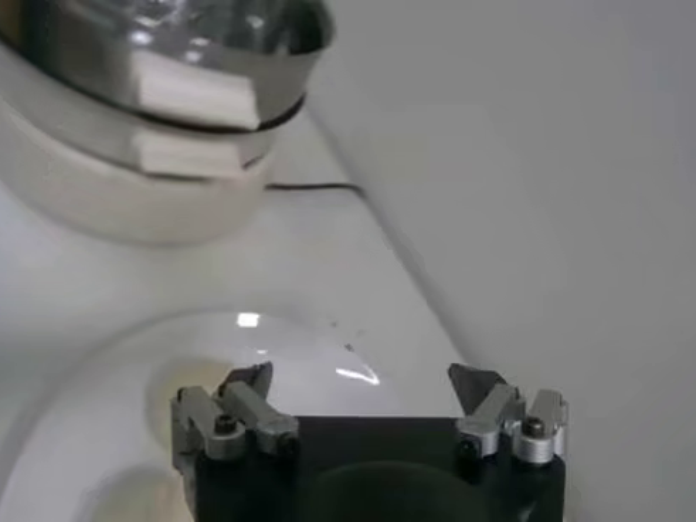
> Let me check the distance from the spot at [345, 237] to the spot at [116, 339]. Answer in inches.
Approximately 11 inches.
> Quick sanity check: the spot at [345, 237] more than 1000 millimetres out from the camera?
no
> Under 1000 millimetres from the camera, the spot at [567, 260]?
yes
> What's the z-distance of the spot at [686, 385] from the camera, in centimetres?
Roughly 38 centimetres.
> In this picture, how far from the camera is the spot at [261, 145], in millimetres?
Roughly 415 millimetres.
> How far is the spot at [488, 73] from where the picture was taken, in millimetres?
The camera is 504 millimetres from the spot at [488, 73].
